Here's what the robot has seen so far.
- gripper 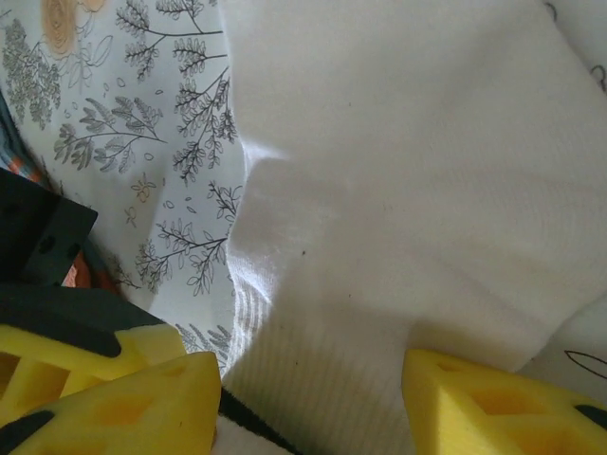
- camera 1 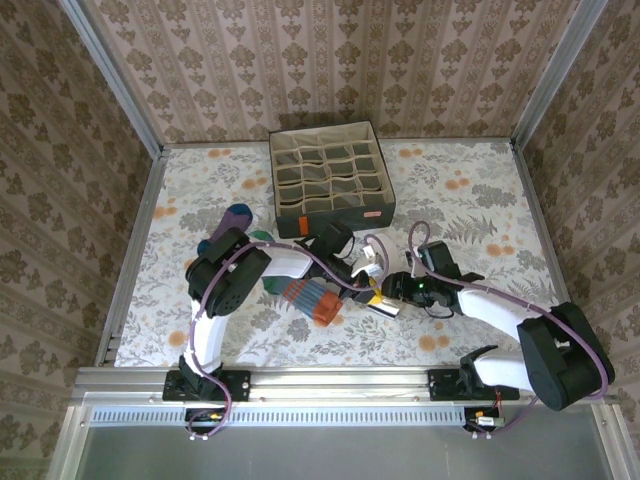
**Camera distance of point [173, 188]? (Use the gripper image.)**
0.150 m

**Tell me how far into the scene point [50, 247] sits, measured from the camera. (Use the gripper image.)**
0.125 m

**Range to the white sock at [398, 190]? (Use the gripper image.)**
0.090 m

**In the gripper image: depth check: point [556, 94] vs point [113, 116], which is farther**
Point [113, 116]

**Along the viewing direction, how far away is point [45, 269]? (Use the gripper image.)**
0.126 m

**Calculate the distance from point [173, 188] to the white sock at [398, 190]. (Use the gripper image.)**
0.098 m

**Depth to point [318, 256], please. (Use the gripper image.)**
0.104 m

